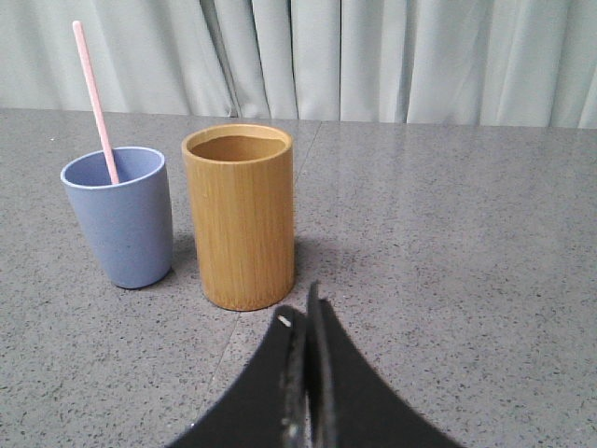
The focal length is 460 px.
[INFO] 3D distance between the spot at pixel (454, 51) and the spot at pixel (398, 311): 0.477 meters.
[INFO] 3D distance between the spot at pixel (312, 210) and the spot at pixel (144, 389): 0.265 meters.
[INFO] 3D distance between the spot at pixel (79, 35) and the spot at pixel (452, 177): 0.432 meters.
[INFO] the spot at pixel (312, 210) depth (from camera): 0.511 meters.
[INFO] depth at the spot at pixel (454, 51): 0.688 meters.
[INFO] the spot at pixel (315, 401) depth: 0.091 meters.
